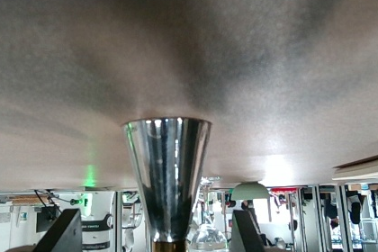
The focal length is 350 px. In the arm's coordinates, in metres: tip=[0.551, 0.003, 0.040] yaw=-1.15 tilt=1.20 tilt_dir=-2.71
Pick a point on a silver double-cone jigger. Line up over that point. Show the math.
Silver double-cone jigger: at (166, 174)
Spot straight below the gripper: (152, 135)
Offset right in the picture ≈ 0.008 m
Offset up in the picture ≈ 0.027 m (measured parallel to the ground, though from here the point appears below the landing spot)
Picture right, in the arm's axes = (cos(yaw), sin(yaw)) = (cos(-1.15), sin(-1.15)) = (0.408, -0.913)
Picture up, in the arm's axes = (-sin(yaw), cos(yaw)) = (0.913, 0.408)
Move = offset right * picture right + offset up * picture up = 0.008 * (0.408, -0.913) + 0.027 * (0.913, 0.408) = (0.028, 0.004) m
New position = tip + move = (0.551, 0.003) + (0.028, 0.004) = (0.579, 0.007) m
Distance to move = sqrt(0.028^2 + 0.004^2) = 0.028 m
Lined up already (within 0.02 m)? 0.028 >= 0.02, so no
